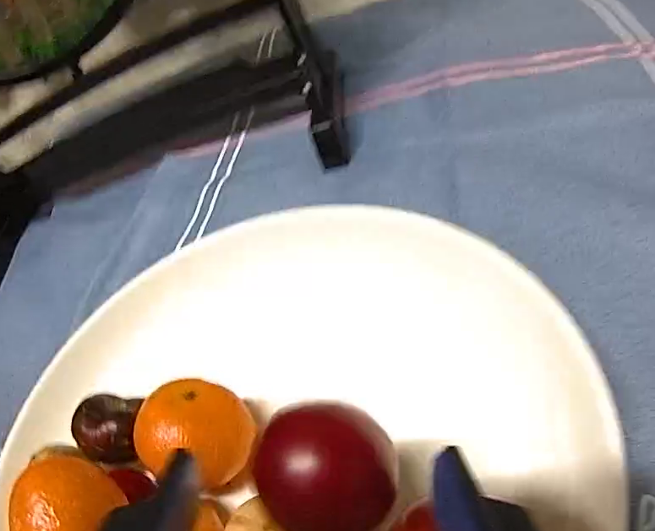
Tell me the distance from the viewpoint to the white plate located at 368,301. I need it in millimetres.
The camera sees the white plate located at 368,301 at a depth of 211mm.

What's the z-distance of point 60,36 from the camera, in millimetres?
From the viewpoint of this photo, point 60,36 is 332mm away.

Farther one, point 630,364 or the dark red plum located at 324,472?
Of point 630,364 and the dark red plum located at 324,472, the one with the larger depth is point 630,364.

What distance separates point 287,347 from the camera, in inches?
Relative to the camera, point 287,347 sits at a depth of 8.7in.

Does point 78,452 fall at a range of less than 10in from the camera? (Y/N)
Y

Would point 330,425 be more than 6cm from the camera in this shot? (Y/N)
Y

